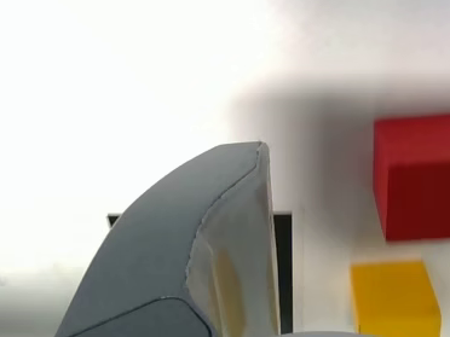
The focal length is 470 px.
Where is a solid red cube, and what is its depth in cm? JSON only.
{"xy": [433, 158], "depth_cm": 18.5}
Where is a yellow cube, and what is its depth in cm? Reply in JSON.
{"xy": [393, 297], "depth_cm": 24.4}
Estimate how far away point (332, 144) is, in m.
0.221
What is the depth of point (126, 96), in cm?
21.1
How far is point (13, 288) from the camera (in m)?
0.283
